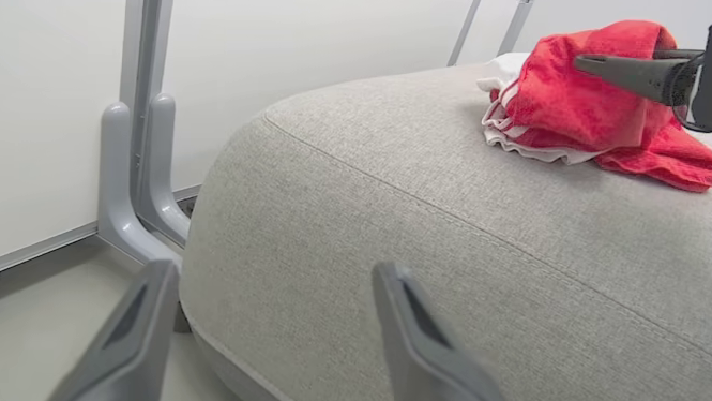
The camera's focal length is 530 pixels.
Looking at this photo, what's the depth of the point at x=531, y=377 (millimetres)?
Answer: Estimated at 325 mm.
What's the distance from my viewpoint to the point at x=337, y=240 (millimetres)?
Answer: The camera is 382 mm from the point at x=337, y=240.
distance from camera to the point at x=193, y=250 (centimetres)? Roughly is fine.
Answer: Around 48 cm.
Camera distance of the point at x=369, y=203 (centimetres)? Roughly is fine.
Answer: 38 cm or so.
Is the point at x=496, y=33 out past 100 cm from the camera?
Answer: Yep.
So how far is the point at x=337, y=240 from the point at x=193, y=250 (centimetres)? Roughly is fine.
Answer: About 17 cm.
